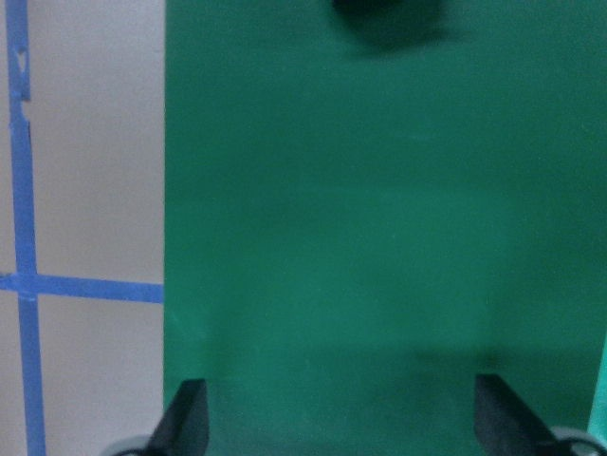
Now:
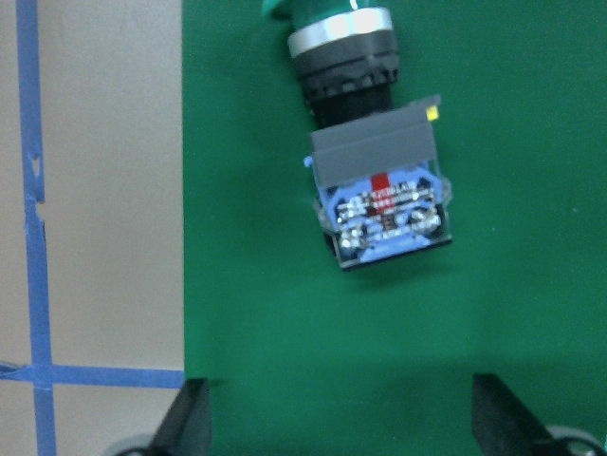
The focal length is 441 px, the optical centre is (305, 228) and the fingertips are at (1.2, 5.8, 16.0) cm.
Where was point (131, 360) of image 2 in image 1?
[118, 272]
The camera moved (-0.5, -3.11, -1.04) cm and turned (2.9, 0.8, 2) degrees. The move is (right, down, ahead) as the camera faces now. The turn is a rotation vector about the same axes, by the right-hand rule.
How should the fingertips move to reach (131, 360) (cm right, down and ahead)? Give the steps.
Match in image 1: (118, 272)
Lens distortion: small
With the camera's turn undone = (118, 272) rotated by (-2.9, -0.8, -2) degrees = (111, 302)
Parallax in y = 302 - 360 = -58 px
Pixels from centre = 302 - 228 = 74 px
Depth = (focal length * move down - pixels from centre * move ahead) / parallax = (441 * (-3.11) - 74 * (-1.04)) / (-58) = (-1371.51 - (-76.96)) / (-58) = -1294.55 / (-58) = 22.3 cm
Right of the camera = (x - centre x) * depth / focal length = (131 - 305) * 22.3 / 441 = -8.8 cm
Down from the camera = (y - centre y) * depth / focal length = (360 - 228) * 22.3 / 441 = 6.7 cm
From the fingertips = (right, down, depth) - fingertips = (-8.8, 6.7, 22.3) - (1.2, 5.8, 16.0) = (-10.0, 0.9, 6.3) cm
Between the fingers? no
